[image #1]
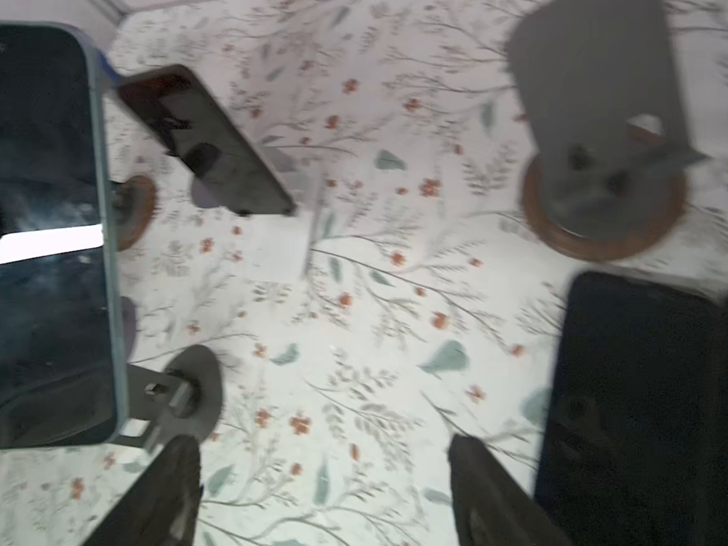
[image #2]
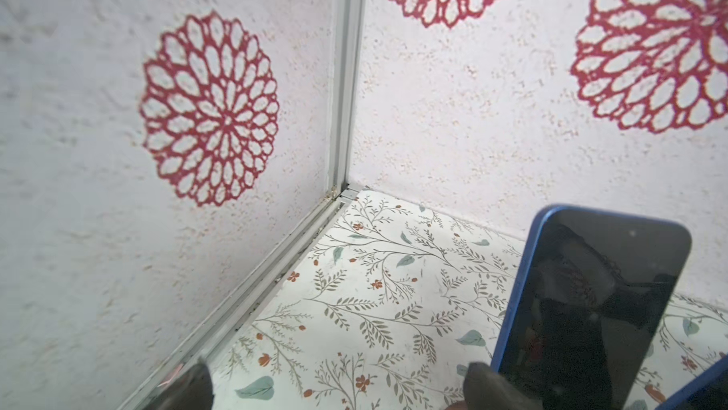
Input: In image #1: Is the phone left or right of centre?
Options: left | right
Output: left
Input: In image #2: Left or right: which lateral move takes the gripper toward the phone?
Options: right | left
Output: right
